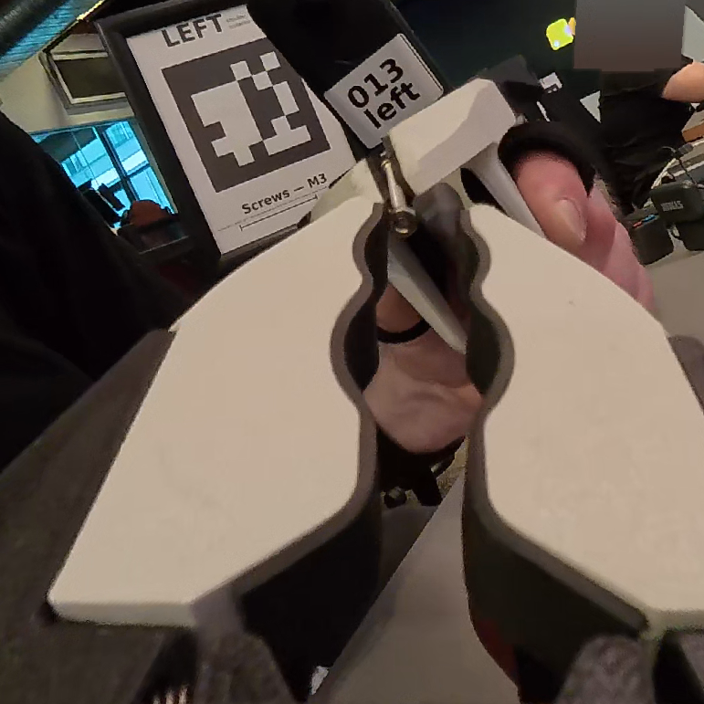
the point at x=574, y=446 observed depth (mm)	80
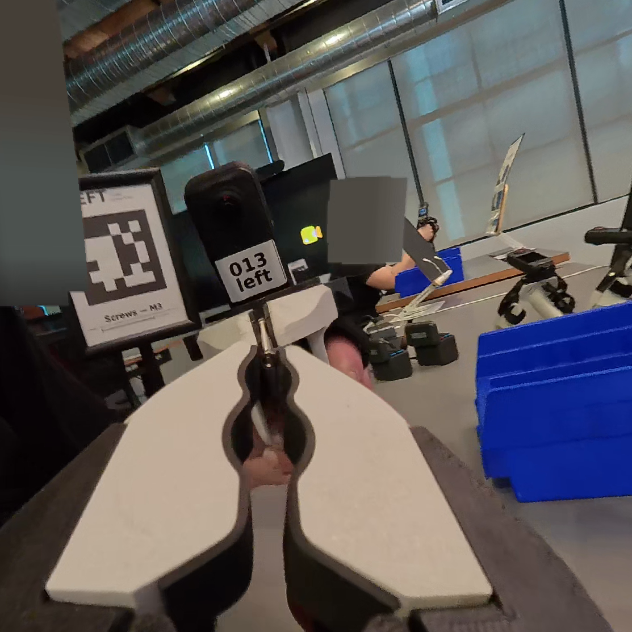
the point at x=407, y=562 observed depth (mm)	66
